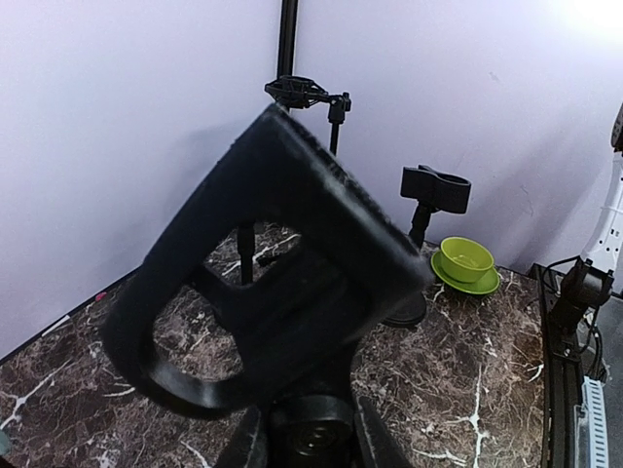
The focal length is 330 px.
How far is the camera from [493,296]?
572 mm

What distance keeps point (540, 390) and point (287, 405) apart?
0.51m

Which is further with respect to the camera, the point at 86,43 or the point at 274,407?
the point at 86,43

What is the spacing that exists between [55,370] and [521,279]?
872mm

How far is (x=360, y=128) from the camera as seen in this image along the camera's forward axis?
783mm

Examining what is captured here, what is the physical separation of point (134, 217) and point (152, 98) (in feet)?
0.70

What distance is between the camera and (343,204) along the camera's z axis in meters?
0.05

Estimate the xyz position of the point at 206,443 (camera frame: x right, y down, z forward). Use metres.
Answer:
(-0.108, 0.232, 0.315)

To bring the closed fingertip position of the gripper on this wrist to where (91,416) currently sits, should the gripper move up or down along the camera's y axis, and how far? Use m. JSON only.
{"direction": "down", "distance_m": 0.167}

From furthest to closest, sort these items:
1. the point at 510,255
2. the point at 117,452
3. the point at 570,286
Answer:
the point at 510,255 > the point at 570,286 > the point at 117,452

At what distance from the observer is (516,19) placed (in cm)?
48.5

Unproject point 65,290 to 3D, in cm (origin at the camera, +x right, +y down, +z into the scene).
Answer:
(-39.6, 9.0, 45.4)

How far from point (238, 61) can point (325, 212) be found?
0.72 m

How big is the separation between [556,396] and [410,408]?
249mm

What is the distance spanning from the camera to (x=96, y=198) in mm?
468

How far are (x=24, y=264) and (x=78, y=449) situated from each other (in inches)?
10.87

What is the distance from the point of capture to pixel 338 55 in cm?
72.5

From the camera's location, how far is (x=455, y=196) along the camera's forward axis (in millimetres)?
391

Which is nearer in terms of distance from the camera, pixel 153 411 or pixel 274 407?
pixel 274 407

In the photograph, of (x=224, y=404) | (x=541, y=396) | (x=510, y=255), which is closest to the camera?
(x=224, y=404)

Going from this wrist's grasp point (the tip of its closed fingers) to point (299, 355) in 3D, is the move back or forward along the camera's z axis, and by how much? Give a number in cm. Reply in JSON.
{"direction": "back", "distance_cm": 2.9}

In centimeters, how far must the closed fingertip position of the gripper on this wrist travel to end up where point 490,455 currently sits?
37.6

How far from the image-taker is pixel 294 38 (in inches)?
29.49

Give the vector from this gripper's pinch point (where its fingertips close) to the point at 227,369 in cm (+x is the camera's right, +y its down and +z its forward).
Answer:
(-10.3, 12.1, 31.7)

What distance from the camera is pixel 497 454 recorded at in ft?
0.99

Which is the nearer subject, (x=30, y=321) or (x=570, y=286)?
(x=30, y=321)

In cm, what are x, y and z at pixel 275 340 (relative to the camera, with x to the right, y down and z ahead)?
(-0.6, 2.1, 6.6)
